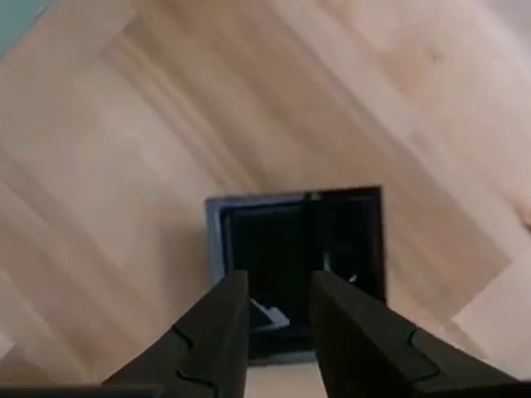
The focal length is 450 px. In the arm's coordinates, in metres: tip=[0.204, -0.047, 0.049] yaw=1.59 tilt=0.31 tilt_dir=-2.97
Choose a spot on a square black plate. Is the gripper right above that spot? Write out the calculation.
Square black plate: pixel (299, 268)
Going straight down, the gripper lands at: (279, 257)
Offset right in the picture ≈ 0.007 m
Offset up in the picture ≈ -0.003 m
Picture right, in the arm's axes = (cos(yaw), sin(yaw)) = (cos(1.59), sin(1.59)) = (-0.019, 1.000)
Picture up, in the arm's axes = (-sin(yaw), cos(yaw)) = (-1.000, -0.019)
Move = offset right * picture right + offset up * picture up = 0.007 * (-0.019, 1.000) + (-0.003) * (-1.000, -0.019) = (0.003, 0.007) m
Target = tip + move = (0.204, -0.047) + (0.003, 0.007) = (0.207, -0.040) m
Distance to move = sqrt(0.003^2 + 0.007^2) = 0.008 m
Lined up (within 0.02 m)? 0.008 < 0.02, so yes
